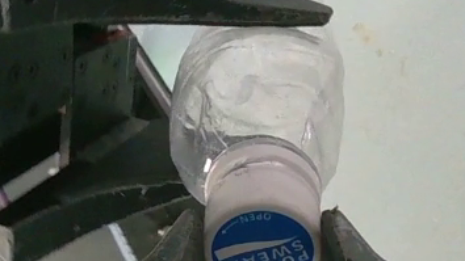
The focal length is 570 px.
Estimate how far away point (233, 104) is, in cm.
17.4
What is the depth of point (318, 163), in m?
0.169
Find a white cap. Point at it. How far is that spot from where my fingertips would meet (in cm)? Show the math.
Where the fingertips would meet: at (264, 219), depth ≈ 14.9 cm
White cap: at (264, 182), depth ≈ 13.6 cm
Ahead = object depth - fingertip depth = 13.6 - 14.9 = -1.3 cm
Right of the fingertips ≈ 0.0 cm
Down from the fingertips ≈ -1.0 cm
Straight-line distance = √(ahead² + right² + down²) = √((-1.3)² + 0.0² + (-1.0)²) = 1.6 cm
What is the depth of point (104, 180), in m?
0.203
